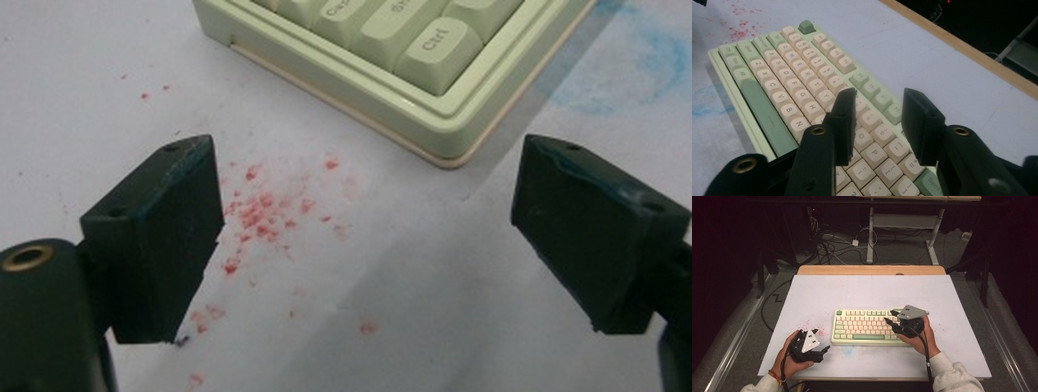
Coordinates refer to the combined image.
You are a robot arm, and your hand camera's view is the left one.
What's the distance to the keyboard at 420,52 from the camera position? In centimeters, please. Roughly 12.3cm
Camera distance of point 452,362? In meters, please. Roughly 0.112m
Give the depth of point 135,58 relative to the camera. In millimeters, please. Roughly 215mm
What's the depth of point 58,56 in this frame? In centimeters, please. Roughly 23.8cm
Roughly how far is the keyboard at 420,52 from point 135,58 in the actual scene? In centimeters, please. Roughly 16.3cm
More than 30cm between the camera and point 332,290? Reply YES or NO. NO
